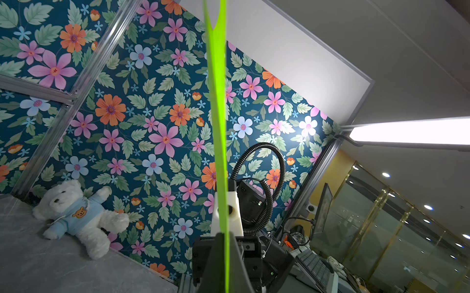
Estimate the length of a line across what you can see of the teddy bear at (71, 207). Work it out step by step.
Actual size ~ 26.9 cm
Opposite edges: (49, 189), (107, 236)
Apparent size = sqrt((107 - 49)**2 + (236 - 189)**2) = 75 px
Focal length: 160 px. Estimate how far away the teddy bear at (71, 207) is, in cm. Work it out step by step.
Distance = focal length * actual size / apparent size = 160 * 26.9 / 75 = 57.4 cm
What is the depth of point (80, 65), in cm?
60.8
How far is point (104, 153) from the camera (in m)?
0.691
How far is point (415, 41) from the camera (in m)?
1.334
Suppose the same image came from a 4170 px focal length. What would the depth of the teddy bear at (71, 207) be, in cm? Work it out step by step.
Distance = focal length * actual size / apparent size = 4170 * 26.9 / 75 = 1495.6 cm
